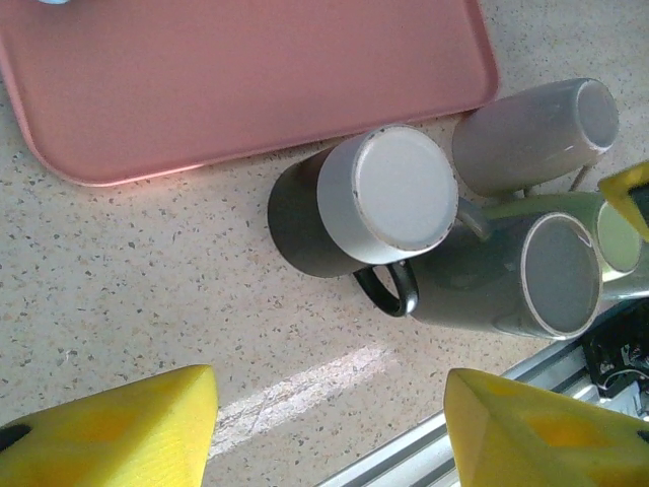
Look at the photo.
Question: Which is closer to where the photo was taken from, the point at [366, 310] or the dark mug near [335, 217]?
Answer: dark mug near [335, 217]

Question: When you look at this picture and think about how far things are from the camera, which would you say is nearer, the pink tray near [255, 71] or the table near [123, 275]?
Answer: table

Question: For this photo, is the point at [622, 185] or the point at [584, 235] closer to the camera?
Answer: point at [622, 185]

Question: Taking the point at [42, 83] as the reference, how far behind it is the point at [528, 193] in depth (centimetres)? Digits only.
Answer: 16.1

